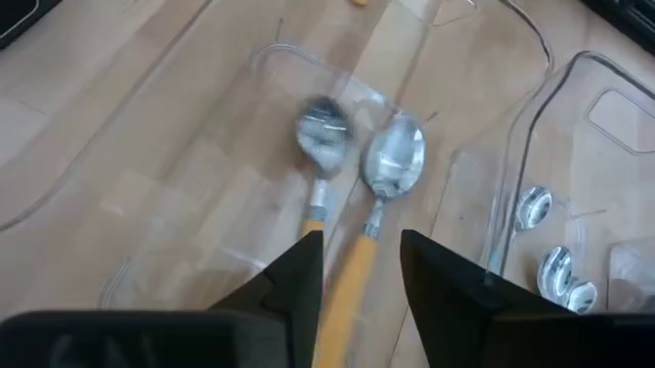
The in-plane displacement between the gripper axis and the orange handle at 344,305 amounts to 0 cm left and 8 cm down.
In this image, the silver spoon at 394,158 sits on the gripper's right.
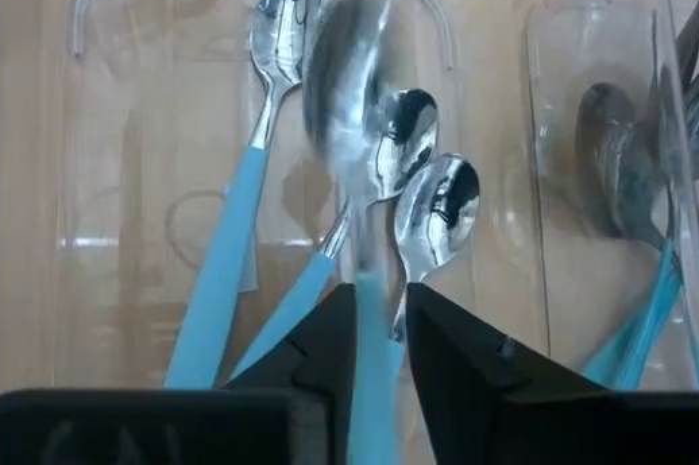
The in-plane displacement between the gripper axis and the silver spoon at 282,8 amounts to 3 cm left and 7 cm up.
In this image, the light-blue handle at 204,332 sits on the gripper's left.
